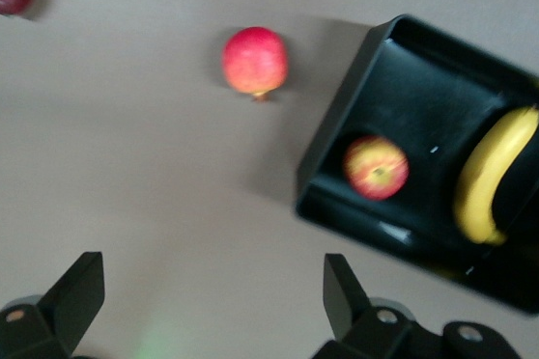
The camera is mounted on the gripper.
The TCP must translate sideways to align with the box located at (x=419, y=88), by 24.1 centimetres right.
The approach-axis offset between the TCP and the banana located at (x=492, y=156) is 29.1 centimetres.
The arm's lateral step to align the jaws with the banana located at (x=492, y=156) is 32.1 centimetres right.
In the wrist camera image, the vertical offset of the box located at (x=419, y=88) from the gripper's pointing line is 9.0 centimetres up.
Straight-line range from the fingertips to the apple located at (x=376, y=168): 32.4 centimetres.
In this image, the depth of the box located at (x=419, y=88) is roughly 47.2 centimetres.
